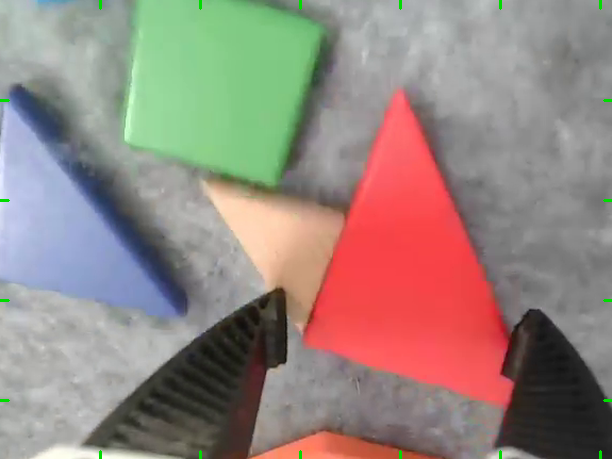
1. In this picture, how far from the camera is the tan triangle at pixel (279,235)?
11.7 centimetres.
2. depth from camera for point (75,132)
11.2 centimetres.
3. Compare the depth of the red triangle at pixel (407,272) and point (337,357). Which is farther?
Point (337,357).
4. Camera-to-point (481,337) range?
11.9 centimetres.
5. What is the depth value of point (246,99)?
9.8 centimetres.
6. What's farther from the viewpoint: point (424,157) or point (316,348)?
Point (316,348).
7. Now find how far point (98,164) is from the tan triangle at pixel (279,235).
4.6 centimetres.
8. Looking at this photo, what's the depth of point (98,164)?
11.6 centimetres.
